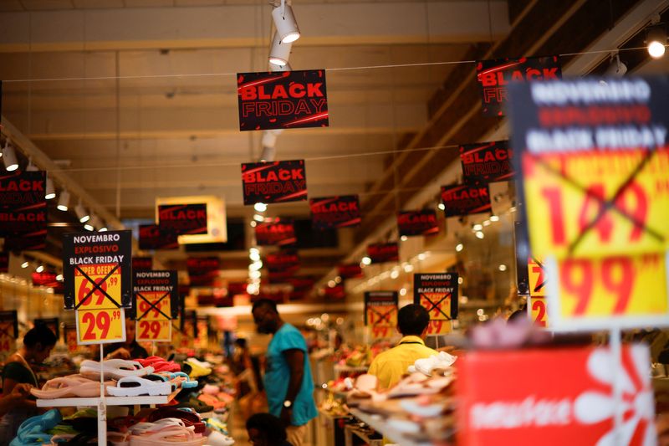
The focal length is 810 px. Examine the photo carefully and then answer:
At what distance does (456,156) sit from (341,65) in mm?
2570

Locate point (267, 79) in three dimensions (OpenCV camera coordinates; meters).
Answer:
(-0.63, -1.35, 7.64)

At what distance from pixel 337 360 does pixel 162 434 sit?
27.9 feet

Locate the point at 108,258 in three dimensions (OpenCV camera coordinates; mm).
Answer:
(-1488, 231, 5359)

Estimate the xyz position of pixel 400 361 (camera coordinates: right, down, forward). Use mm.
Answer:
(418, 874, 5129)

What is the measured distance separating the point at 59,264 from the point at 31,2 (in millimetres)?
9039

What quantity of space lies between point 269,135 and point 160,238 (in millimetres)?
4991

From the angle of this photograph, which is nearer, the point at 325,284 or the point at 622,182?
the point at 622,182

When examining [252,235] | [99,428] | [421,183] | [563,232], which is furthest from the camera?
[252,235]

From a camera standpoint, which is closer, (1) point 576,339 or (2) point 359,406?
(1) point 576,339

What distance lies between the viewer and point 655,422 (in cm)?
306

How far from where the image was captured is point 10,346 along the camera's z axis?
13.7 metres

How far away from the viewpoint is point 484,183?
38.4 ft

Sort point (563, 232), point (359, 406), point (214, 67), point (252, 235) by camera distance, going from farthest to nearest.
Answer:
point (252, 235) → point (214, 67) → point (359, 406) → point (563, 232)

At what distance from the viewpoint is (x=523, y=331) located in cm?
258

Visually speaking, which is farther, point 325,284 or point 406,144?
point 325,284

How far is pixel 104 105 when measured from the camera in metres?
14.4

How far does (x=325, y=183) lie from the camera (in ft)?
72.9

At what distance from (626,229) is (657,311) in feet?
1.02

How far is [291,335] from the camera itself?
740 cm

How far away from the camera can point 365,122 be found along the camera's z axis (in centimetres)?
1525

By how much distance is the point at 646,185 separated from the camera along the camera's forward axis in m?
2.73

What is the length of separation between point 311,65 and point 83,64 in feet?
11.6
